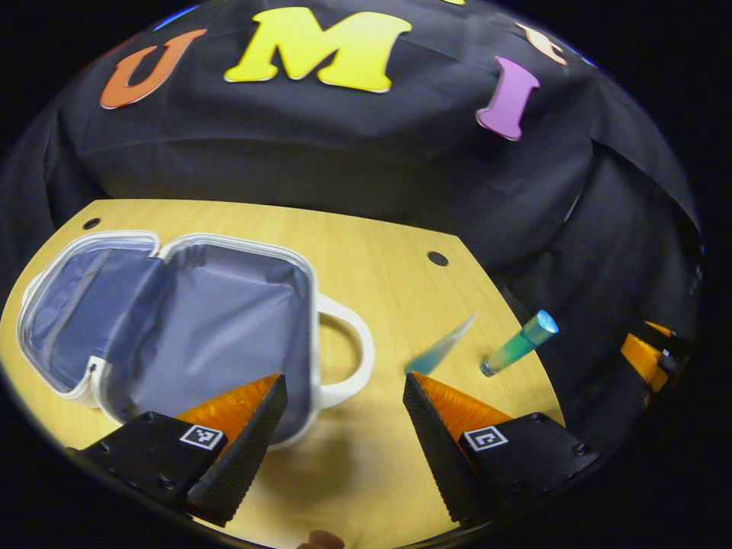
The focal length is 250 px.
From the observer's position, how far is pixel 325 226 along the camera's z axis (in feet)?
1.607

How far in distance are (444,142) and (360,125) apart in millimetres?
185

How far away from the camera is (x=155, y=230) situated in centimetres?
32.4

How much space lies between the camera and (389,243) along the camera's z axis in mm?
503

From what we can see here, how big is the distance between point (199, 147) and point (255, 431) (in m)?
0.548

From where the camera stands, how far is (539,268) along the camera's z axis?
1.999ft

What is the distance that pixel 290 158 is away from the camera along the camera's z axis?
1.372 ft

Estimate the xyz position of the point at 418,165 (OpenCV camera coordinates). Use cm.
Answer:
(11.8, -27.0, 47.0)

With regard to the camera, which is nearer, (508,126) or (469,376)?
(469,376)

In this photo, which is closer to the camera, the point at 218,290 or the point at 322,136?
the point at 218,290

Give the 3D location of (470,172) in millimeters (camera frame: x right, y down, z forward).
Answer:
(249, -273, 489)

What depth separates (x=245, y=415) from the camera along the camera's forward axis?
0.262 feet

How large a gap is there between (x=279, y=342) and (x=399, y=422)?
0.168m

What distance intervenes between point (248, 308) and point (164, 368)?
13.6cm

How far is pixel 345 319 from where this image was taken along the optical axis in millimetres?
271

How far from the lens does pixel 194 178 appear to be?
390 millimetres

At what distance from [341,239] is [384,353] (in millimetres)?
271

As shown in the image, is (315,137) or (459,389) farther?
(315,137)

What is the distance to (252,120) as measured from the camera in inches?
13.20

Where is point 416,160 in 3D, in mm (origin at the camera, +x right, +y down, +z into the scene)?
(112, -278, 461)

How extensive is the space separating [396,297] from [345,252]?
137mm
